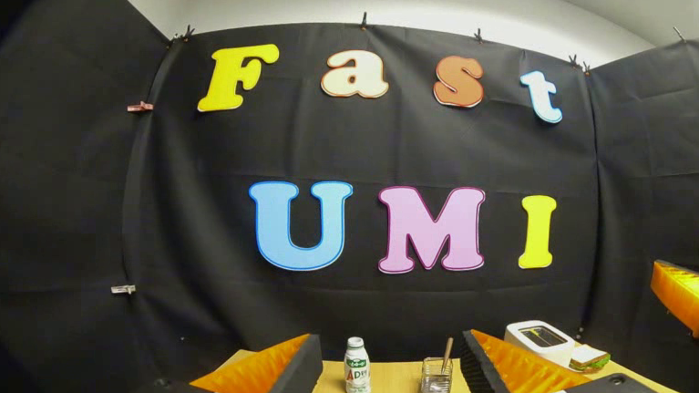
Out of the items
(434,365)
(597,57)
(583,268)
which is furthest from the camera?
(597,57)

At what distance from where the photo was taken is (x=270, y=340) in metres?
0.869

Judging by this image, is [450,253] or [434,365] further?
[450,253]

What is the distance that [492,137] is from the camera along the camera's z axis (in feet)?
3.027

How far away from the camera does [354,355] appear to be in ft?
1.945

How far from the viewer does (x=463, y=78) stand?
0.958m

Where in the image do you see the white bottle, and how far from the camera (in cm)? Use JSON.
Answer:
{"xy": [356, 367], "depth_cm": 58.2}

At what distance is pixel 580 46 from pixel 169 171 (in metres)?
2.038

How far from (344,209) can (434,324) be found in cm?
53.8

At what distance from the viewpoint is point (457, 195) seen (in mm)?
906

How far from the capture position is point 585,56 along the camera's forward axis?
978 mm

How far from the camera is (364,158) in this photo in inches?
36.93

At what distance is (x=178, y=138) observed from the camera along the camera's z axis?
0.951 m

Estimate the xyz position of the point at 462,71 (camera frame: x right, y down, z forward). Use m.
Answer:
(0.416, -0.549, 0.961)

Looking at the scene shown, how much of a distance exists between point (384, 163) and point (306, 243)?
0.383 metres

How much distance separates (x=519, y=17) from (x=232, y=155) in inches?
60.32

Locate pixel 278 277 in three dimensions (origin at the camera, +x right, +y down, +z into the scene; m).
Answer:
(-0.240, 0.300, 0.912)

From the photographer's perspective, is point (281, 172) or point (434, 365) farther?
point (281, 172)
